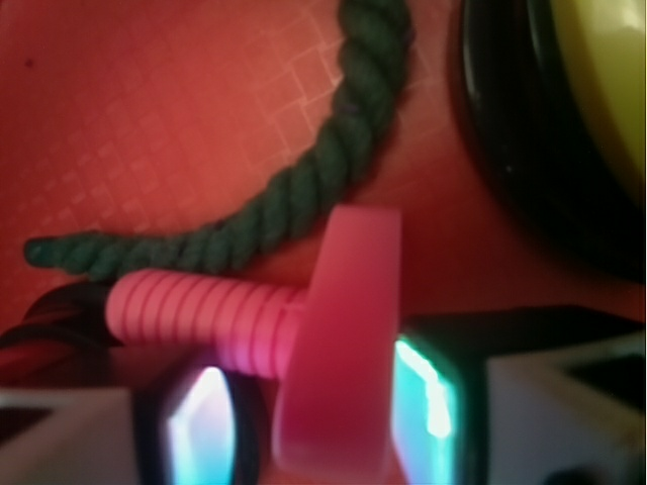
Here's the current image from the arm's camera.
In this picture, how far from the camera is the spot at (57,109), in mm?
roughly 88 millimeters
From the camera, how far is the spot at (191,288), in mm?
roughly 72 millimeters
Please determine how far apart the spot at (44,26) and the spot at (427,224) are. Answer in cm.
roughly 11.6 centimeters
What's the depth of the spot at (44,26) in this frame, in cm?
roughly 8.3 centimeters
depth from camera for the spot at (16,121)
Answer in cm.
roughly 9.2 centimeters
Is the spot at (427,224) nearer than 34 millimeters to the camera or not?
no
